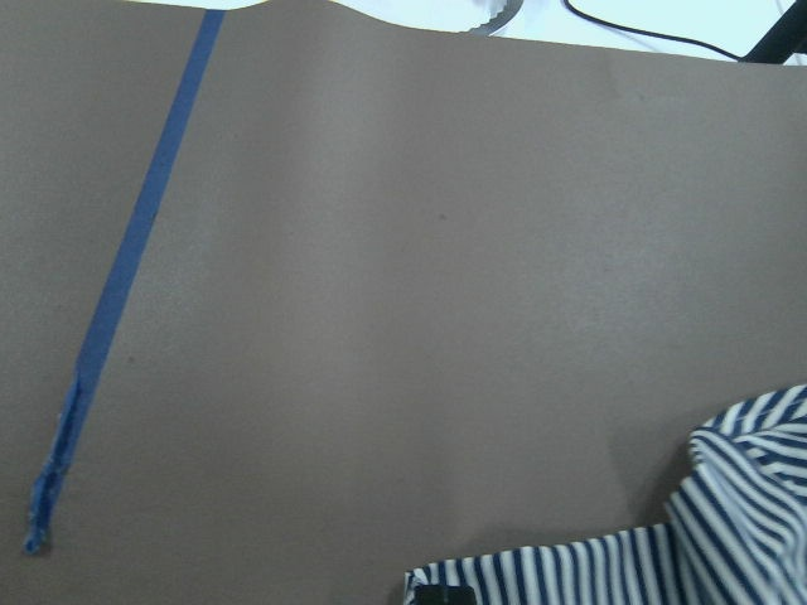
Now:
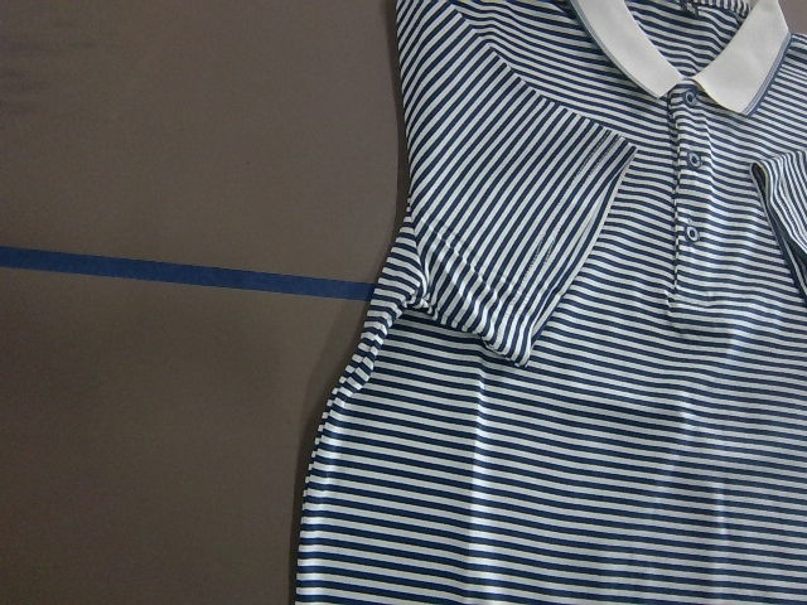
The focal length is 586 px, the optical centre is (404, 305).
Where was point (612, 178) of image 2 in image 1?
out of view
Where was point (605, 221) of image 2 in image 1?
out of view
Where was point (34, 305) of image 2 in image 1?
out of view
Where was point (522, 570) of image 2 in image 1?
out of view
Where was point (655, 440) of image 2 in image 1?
out of view
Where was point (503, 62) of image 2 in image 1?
out of view
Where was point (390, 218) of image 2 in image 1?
out of view
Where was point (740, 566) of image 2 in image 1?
out of view
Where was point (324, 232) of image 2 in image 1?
out of view
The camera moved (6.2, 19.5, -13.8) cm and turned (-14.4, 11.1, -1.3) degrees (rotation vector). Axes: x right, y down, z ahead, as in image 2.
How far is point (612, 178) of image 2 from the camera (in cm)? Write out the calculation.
Match in image 1: out of view, so can't triangulate
Depth by eye ≈ 36.6 cm
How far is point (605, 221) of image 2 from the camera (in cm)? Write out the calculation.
Match in image 1: out of view, so can't triangulate
Depth by eye ≈ 35.9 cm
